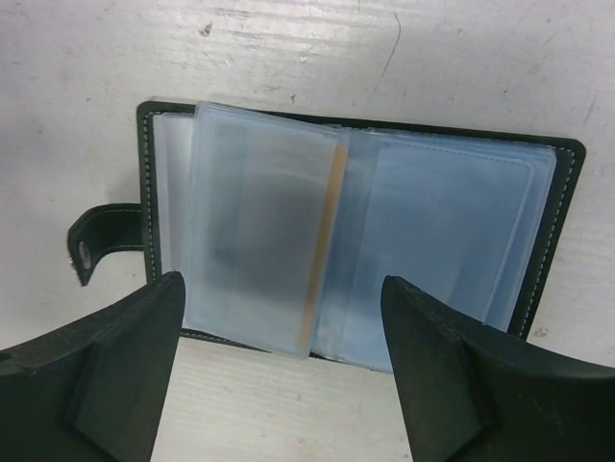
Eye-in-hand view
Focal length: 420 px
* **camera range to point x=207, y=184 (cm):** 15.7
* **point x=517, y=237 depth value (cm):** 14.8
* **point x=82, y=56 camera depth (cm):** 15.3
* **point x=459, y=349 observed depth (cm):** 8.3
